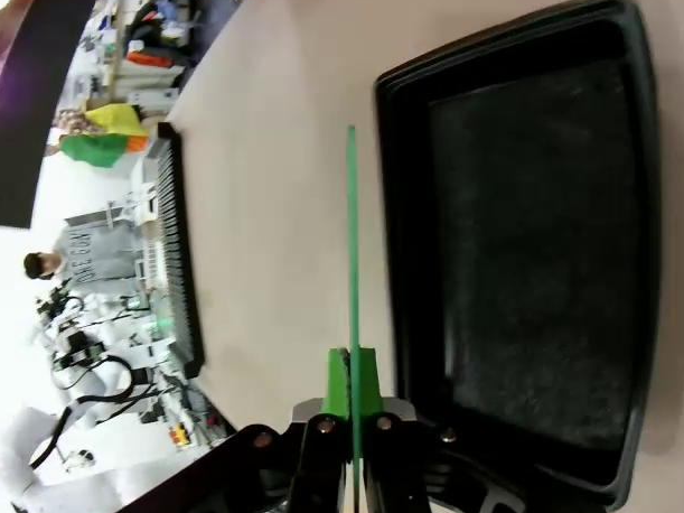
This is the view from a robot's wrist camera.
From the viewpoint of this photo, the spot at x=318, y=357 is 353mm away.
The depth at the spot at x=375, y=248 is 267mm.
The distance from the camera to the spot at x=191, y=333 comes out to 705mm.
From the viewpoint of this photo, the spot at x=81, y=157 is 4035mm away.
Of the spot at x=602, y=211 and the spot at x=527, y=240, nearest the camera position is the spot at x=602, y=211.
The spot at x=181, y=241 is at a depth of 693mm.
